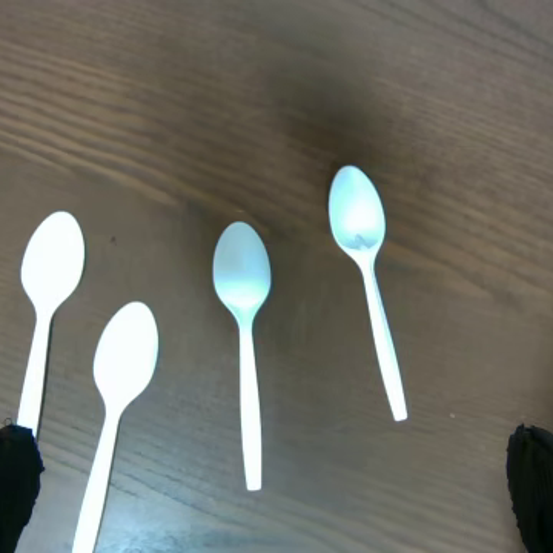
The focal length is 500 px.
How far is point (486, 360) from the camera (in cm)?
33.3
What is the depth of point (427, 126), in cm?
36.5
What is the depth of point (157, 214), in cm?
33.2
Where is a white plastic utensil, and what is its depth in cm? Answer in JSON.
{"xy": [241, 268], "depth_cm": 32.4}
